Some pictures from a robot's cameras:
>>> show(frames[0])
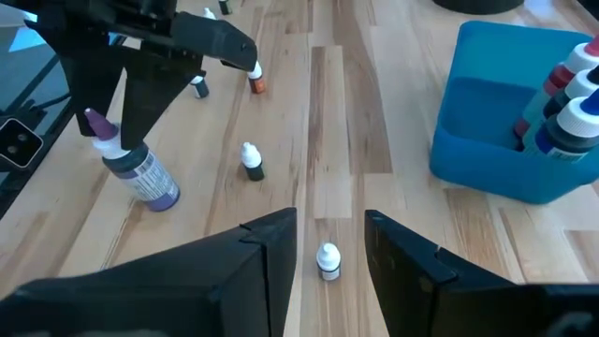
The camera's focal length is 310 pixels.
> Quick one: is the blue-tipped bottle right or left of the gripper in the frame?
right
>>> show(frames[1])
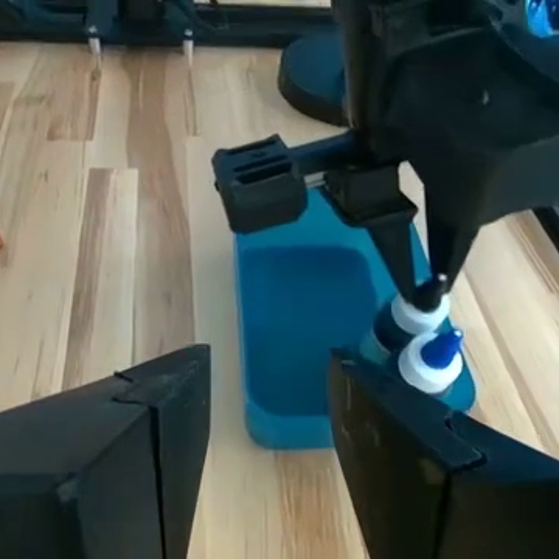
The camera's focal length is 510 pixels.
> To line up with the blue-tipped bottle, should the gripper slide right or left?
right
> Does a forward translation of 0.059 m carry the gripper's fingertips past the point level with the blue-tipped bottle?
no
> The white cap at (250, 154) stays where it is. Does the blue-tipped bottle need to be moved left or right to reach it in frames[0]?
left
